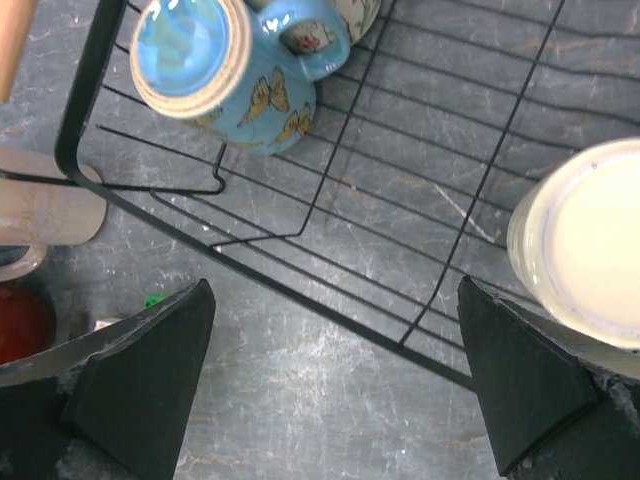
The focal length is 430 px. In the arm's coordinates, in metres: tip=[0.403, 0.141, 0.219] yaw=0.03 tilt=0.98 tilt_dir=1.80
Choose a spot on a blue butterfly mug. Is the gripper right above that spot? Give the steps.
Blue butterfly mug: pixel (218, 77)
Where the gripper would land: (410, 278)
Error right in the picture ≈ -0.089 m
Error up in the picture ≈ 0.114 m
Picture right, in the arm's axes = (cos(yaw), sin(yaw)) = (cos(0.03), sin(0.03)) = (1.000, 0.030)
Picture up, in the arm's axes = (-sin(yaw), cos(yaw)) = (-0.030, 1.000)
Move = error right × picture right + error up × picture up = -0.089 × (1.000, 0.030) + 0.114 × (-0.030, 1.000) = (-0.092, 0.111) m
New position = tip + move = (0.403, 0.141) + (-0.092, 0.111) = (0.311, 0.252) m
Distance to move = √((-0.092)² + 0.111²) = 0.144 m
Lined up (within 0.02 m)? 0.144 ≥ 0.02, so no
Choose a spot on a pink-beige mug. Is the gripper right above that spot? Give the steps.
Pink-beige mug: pixel (0, 215)
Where the gripper would land: (410, 278)
Error right in the picture ≈ -0.307 m
Error up in the picture ≈ 0.047 m
Picture right, in the arm's axes = (cos(yaw), sin(yaw)) = (cos(0.03), sin(0.03)) = (1.000, 0.030)
Picture up, in the arm's axes = (-sin(yaw), cos(yaw)) = (-0.030, 1.000)
Move = error right × picture right + error up × picture up = -0.307 × (1.000, 0.030) + 0.047 × (-0.030, 1.000) = (-0.308, 0.038) m
New position = tip + move = (0.403, 0.141) + (-0.308, 0.038) = (0.095, 0.179) m
Distance to move = √((-0.308)² + 0.038²) = 0.310 m
Lined up (within 0.02 m)? 0.310 ≥ 0.02, so no
